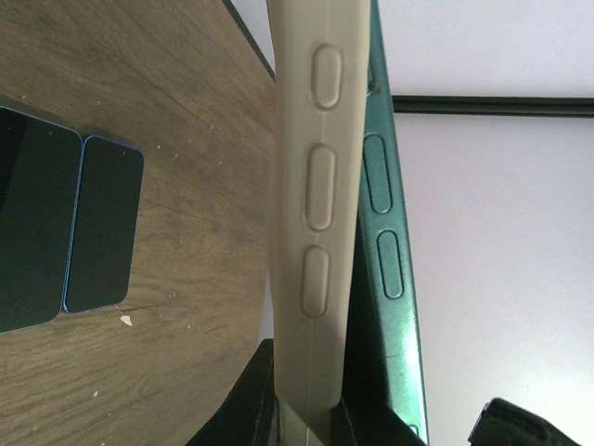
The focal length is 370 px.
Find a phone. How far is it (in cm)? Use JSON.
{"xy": [112, 164], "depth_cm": 31.5}
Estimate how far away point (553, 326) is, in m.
0.672
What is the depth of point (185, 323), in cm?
47.4
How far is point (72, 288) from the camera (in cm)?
28.9
